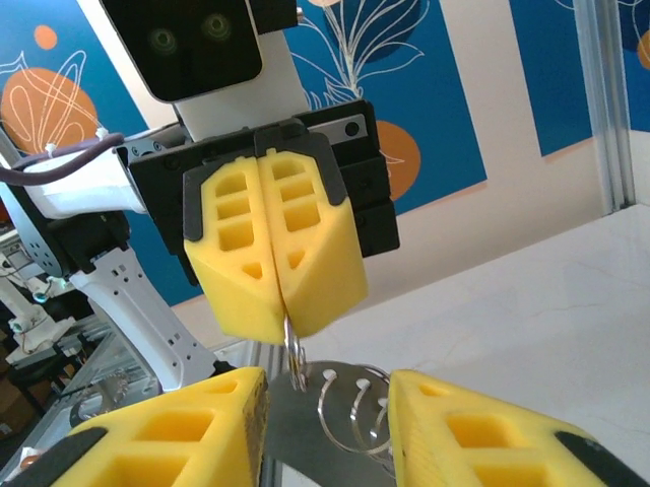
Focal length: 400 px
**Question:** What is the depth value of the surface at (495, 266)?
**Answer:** ~73.0 centimetres.

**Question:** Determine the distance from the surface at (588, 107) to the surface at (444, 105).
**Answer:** ~26.9 centimetres.

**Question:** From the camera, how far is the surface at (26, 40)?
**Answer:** ~64.0 centimetres.

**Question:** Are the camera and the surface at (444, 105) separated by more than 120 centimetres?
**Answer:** No.

